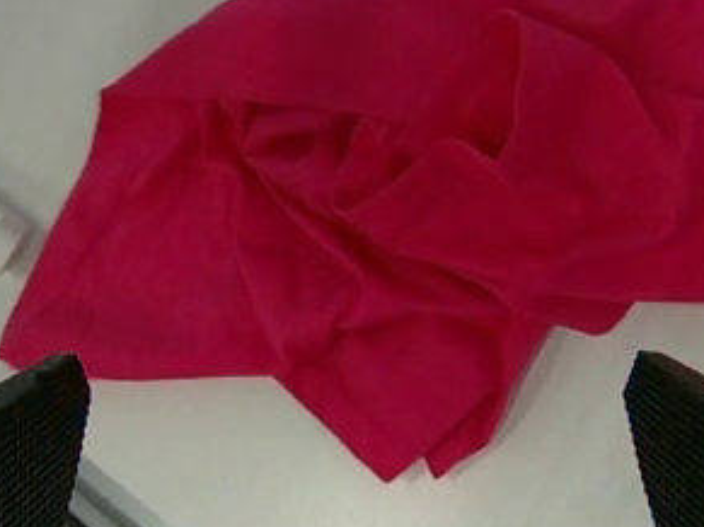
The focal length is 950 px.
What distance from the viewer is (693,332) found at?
376mm

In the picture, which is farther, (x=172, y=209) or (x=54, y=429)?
(x=172, y=209)

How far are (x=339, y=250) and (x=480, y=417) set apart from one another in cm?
9.1

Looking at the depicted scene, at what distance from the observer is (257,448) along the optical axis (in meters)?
0.445

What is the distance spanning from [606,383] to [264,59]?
7.98 inches

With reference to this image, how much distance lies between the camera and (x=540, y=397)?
15.57 inches

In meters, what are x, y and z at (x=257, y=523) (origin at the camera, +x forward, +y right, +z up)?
(0.438, -0.043, -0.120)

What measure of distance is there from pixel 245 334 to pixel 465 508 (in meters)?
0.127

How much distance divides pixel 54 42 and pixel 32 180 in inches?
3.29

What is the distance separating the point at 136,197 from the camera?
0.489 m

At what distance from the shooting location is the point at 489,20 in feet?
1.179

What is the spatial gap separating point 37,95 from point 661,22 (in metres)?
0.356

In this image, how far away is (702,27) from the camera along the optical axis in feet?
1.175

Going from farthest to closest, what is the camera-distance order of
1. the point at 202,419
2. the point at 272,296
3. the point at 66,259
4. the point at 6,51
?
1. the point at 6,51
2. the point at 66,259
3. the point at 202,419
4. the point at 272,296

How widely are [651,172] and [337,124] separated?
130 millimetres

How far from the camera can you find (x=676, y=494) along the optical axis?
12.9cm

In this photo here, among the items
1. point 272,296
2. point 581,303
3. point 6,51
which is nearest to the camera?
point 581,303

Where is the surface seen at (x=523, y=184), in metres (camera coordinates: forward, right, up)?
(0.357, 0.065, 0.030)

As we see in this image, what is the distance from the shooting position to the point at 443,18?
371 mm

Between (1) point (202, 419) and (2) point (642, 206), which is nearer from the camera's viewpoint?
(2) point (642, 206)

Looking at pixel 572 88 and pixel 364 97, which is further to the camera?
pixel 364 97

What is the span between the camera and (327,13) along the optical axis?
0.400 m

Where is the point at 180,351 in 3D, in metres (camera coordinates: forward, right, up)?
(0.457, -0.082, -0.042)
